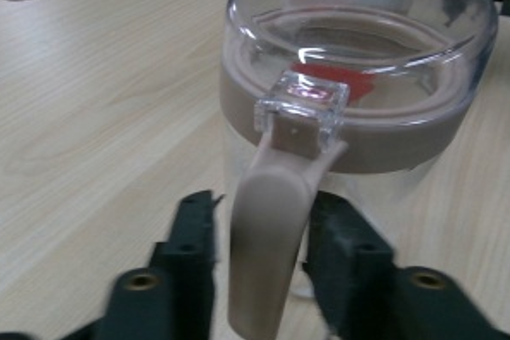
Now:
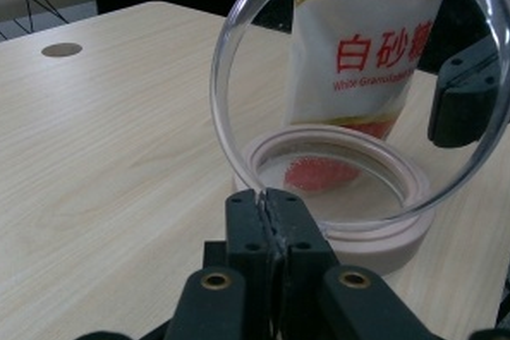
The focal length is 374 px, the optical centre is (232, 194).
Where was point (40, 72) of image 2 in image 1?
[1, 17]
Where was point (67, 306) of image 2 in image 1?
[44, 253]
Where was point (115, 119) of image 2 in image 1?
[88, 58]
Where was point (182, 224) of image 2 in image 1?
[170, 159]
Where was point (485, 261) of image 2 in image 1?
out of view
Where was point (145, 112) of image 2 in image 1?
[120, 49]
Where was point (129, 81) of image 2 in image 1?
[101, 20]
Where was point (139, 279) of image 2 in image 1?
[124, 219]
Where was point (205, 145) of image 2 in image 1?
[190, 77]
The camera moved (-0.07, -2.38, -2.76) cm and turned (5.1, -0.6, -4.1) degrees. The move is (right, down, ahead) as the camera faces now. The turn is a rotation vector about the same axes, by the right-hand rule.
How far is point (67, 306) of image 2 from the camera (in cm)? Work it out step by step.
Match in image 1: (44, 253)
Lens distortion: small
Without the rotation = (44, 253) rotated by (-5.1, 0.6, 4.1) degrees = (41, 274)
Parallax in y = 274 − 306 = -32 px
Pixels from centre = 274 − 194 = 80 px
Depth = (focal length × move down − pixels from centre × move ahead) ÷ parallax = (374 × (-2.38) − 80 × (-2.76)) ÷ (-32) = (-890.12 − (-220.8)) ÷ (-32) = -669.32 ÷ (-32) = 20.9 cm
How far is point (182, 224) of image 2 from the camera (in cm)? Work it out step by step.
Match in image 1: (170, 159)
Lens distortion: small
Without the rotation = (170, 159) rotated by (-5.1, 0.6, 4.1) degrees = (176, 188)
Parallax in y = 188 − 224 = -36 px
Pixels from centre = 188 − 194 = -6 px
Depth = (focal length × move down − pixels from centre × move ahead) ÷ parallax = (374 × (-2.38) − (-6) × (-2.76)) ÷ (-36) = (-890.12 − 16.56) ÷ (-36) = -906.68 ÷ (-36) = 25.2 cm
